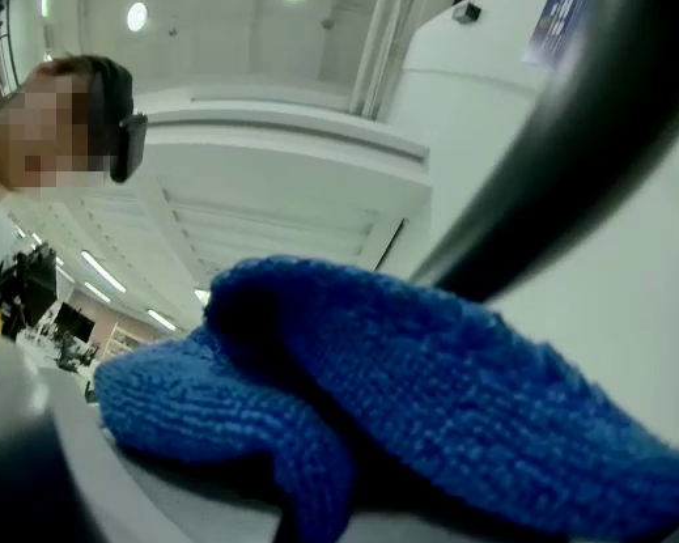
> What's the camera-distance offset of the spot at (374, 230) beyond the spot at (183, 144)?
About 621 mm.
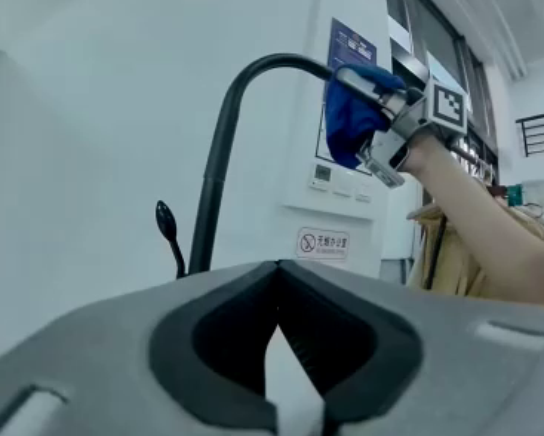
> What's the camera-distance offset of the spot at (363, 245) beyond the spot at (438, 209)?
About 261 mm.
